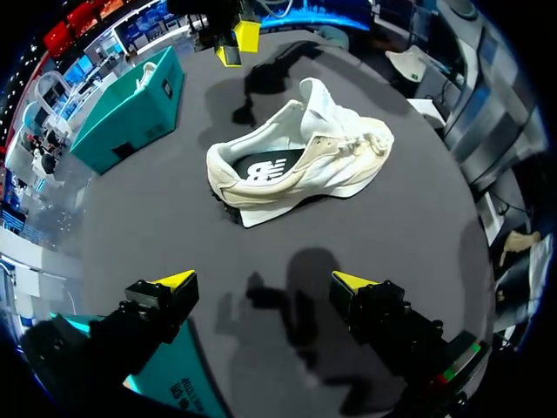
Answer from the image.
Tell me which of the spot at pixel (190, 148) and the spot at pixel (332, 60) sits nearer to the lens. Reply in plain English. Going with the spot at pixel (190, 148).
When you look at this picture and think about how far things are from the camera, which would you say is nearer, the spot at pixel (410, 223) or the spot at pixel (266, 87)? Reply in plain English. It looks like the spot at pixel (410, 223) is nearer.
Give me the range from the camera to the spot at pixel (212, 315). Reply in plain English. Roughly 22.0 cm.
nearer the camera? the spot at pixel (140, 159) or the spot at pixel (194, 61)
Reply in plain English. Pretty sure it's the spot at pixel (140, 159).
